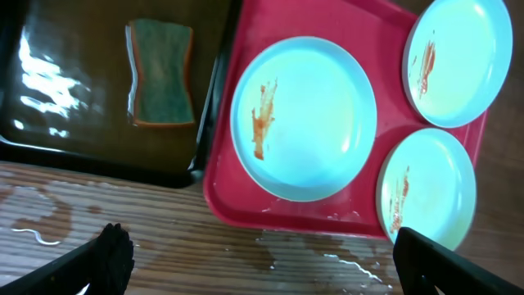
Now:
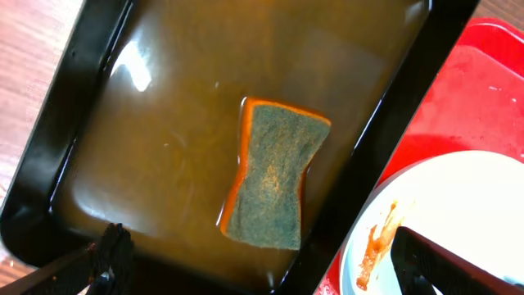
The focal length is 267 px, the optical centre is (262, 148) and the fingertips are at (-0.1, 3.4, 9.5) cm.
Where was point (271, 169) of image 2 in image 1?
[155, 64]
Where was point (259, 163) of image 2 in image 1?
[147, 62]
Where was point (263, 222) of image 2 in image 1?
[160, 104]
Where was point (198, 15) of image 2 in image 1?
out of view
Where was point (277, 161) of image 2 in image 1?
[158, 58]
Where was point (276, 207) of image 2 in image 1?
[167, 92]
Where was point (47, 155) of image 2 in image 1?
out of view
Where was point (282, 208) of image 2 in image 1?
[172, 92]
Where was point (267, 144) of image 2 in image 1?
[148, 47]
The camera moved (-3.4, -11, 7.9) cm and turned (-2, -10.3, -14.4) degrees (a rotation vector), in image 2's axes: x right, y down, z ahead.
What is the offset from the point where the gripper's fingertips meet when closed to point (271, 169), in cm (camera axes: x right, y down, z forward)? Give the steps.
In image 1: (155, 64)
Lens distortion: small
Without the rotation = (155, 64) rotated by (2, 10.3, 14.4) degrees = (230, 40)
Parallax in y = 40 - 169 = -129 px
Pixels from centre = 40 - 148 = -108 px
Depth = (focal length · move down - pixels from centre · move ahead) / parallax = (267 · (-11) - (-108) · 7.9) / (-129) = (-2937 - (-853.2)) / (-129) = -2083.8 / (-129) = 16.2 cm
Right of the camera = (x - centre x) · depth / focal length = (271 - 262) · 16.2 / 267 = 0.5 cm
Down from the camera = (y - centre y) · depth / focal length = (169 - 148) · 16.2 / 267 = 1.3 cm
Offset = (right, down, depth) - fingertips = (0.5, 1.3, 16.2) - (-0.1, 3.4, 9.5) = (0.6, -2.1, 6.7) cm
Between the fingers? no
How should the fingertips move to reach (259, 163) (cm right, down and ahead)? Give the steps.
In image 1: (147, 62)
Lens distortion: small
Without the rotation = (147, 62) rotated by (2, 10.3, 14.4) degrees = (223, 37)
Parallax in y = 37 - 163 = -126 px
Pixels from centre = 37 - 148 = -111 px
Depth = (focal length · move down - pixels from centre · move ahead) / parallax = (267 · (-11) - (-111) · 7.9) / (-126) = (-2937 - (-876.9)) / (-126) = -2060.1 / (-126) = 16.3 cm
Right of the camera = (x - centre x) · depth / focal length = (259 - 262) · 16.3 / 267 = -0.2 cm
Down from the camera = (y - centre y) · depth / focal length = (163 - 148) · 16.3 / 267 = 0.9 cm
Offset = (right, down, depth) - fingertips = (-0.2, 0.9, 16.3) - (-0.1, 3.4, 9.5) = (-0.1, -2.5, 6.8) cm
Between the fingers? no
